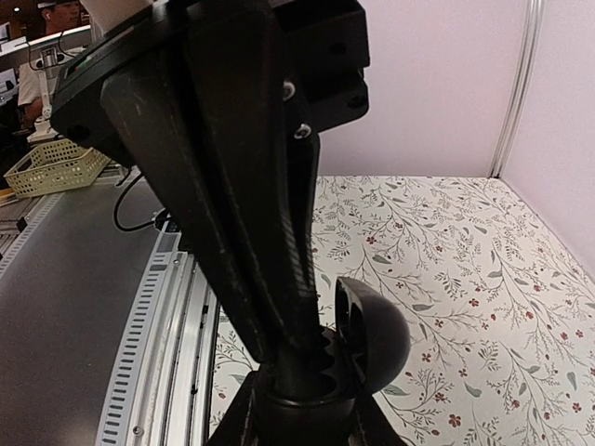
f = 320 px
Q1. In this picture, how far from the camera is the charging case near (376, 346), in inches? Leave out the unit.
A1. 2.3

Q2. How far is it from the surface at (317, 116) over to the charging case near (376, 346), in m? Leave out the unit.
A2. 0.083

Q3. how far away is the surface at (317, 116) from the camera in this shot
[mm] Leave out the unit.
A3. 111

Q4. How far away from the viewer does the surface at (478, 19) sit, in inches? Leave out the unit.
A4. 22.0

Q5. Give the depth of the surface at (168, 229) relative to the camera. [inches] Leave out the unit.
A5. 21.9

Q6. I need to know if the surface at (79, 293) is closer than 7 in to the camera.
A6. no

